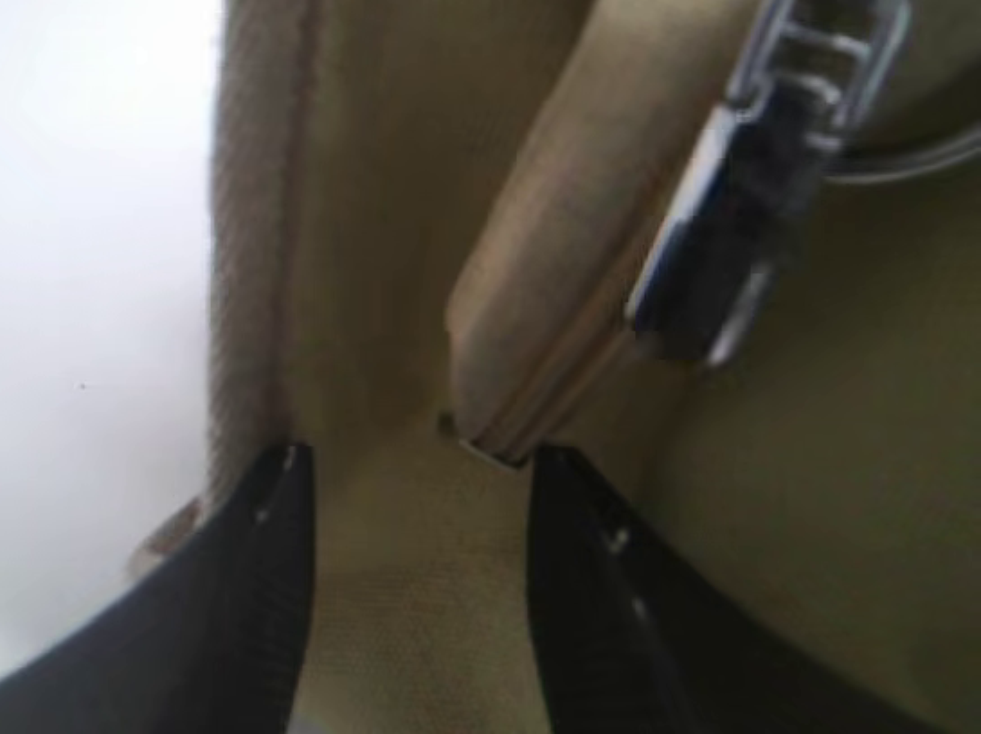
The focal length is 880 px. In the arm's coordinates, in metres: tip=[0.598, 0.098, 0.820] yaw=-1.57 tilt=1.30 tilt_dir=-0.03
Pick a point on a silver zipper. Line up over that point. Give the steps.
Silver zipper: pixel (747, 214)
Spot straight below the gripper: (393, 666)
Offset right in the image ≈ 0.023 m
Offset up in the image ≈ -0.011 m (measured in the arm's xy plane; from this camera angle, the point appears above the landing spot)
Image right, in the arm's axes = (cos(yaw), sin(yaw)) = (cos(-1.57), sin(-1.57)) = (0.001, -1.000)
Image up, in the arm's axes = (-sin(yaw), cos(yaw)) = (1.000, 0.001)
Move = offset right · image right + offset up · image up = 0.023 · (0.001, -1.000) + (-0.011) · (1.000, 0.001) = (-0.011, -0.023) m
New position = tip + move = (0.598, 0.098) + (-0.011, -0.023) = (0.587, 0.075) m
Distance to move = √((-0.011)² + (-0.023)²) = 0.025 m
Lined up before moving (within 0.02 m)? 0.025 ≥ 0.02, so no
